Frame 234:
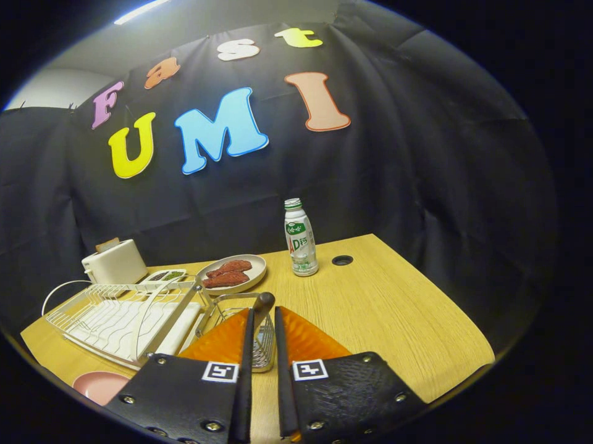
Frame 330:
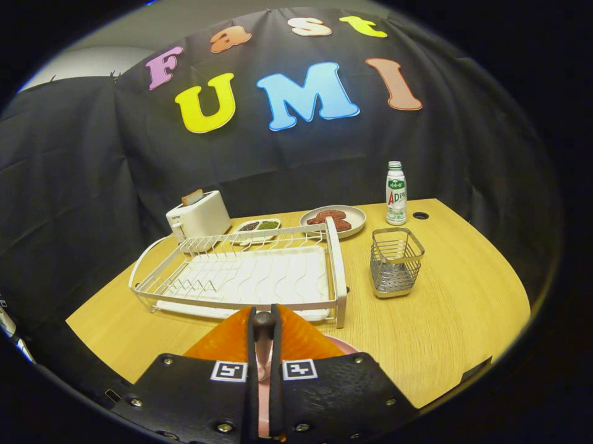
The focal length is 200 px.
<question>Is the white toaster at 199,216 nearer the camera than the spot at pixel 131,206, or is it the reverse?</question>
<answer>The white toaster at 199,216</answer>
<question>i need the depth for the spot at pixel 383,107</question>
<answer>22.8 inches</answer>
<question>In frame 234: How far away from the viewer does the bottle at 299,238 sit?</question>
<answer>16.8 inches</answer>
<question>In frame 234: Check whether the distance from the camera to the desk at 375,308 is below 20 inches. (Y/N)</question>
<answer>Y</answer>
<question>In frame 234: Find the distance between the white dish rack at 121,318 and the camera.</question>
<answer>11.2 inches</answer>
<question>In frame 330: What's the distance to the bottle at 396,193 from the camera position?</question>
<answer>19.8 inches</answer>
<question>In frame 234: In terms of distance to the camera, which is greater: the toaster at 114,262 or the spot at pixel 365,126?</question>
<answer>The spot at pixel 365,126</answer>
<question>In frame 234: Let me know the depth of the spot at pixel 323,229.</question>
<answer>26.0 inches</answer>
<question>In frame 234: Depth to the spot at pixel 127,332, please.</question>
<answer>9.4 inches</answer>
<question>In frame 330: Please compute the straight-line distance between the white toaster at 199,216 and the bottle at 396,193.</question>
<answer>22.4 inches</answer>
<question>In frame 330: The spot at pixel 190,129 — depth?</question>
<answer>28.2 inches</answer>
